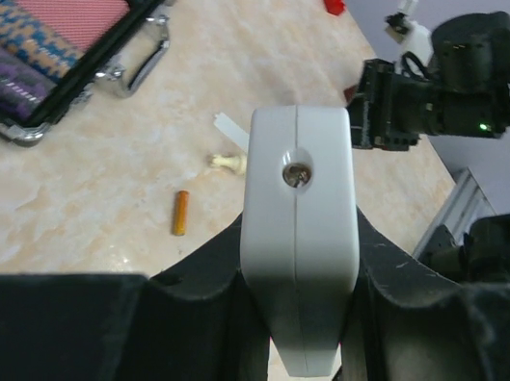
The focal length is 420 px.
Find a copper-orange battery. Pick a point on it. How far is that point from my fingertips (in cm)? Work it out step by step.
Where the fingertips would meet: pixel (303, 204), depth ≈ 14.9 cm
Copper-orange battery: pixel (181, 202), depth ≈ 40.1 cm
Ahead = object depth − fingertip depth = 40.1 − 14.9 = 25.2 cm
Right of the fingertips ≈ -11.8 cm
Down from the fingertips ≈ 3.1 cm
Straight-line distance = √(ahead² + right² + down²) = √(25.2² + (-11.8)² + 3.1²) = 28.0 cm
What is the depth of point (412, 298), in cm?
6.2
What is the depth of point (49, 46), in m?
0.333
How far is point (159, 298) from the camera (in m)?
0.041
